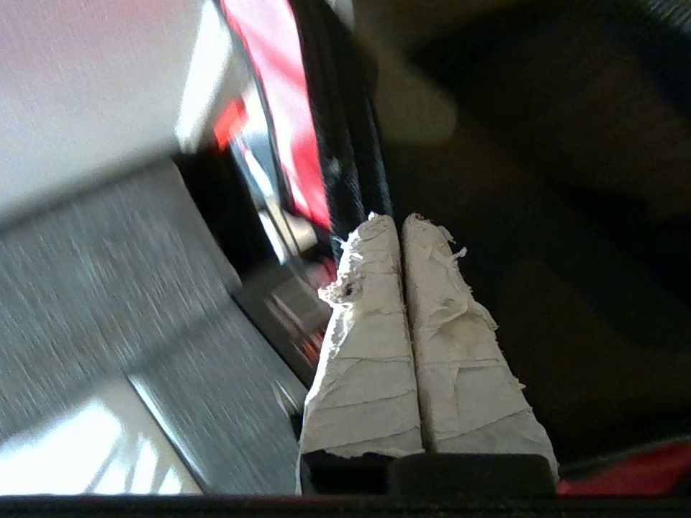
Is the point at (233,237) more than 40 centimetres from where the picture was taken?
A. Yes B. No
A
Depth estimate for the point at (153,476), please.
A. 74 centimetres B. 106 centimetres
A
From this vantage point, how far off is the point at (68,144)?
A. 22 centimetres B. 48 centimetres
B
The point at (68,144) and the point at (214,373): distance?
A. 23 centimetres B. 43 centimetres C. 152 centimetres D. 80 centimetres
B
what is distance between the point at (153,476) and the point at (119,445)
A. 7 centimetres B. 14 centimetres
A
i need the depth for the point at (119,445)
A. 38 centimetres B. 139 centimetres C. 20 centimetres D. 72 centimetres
D
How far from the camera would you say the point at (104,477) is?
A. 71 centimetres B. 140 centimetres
A
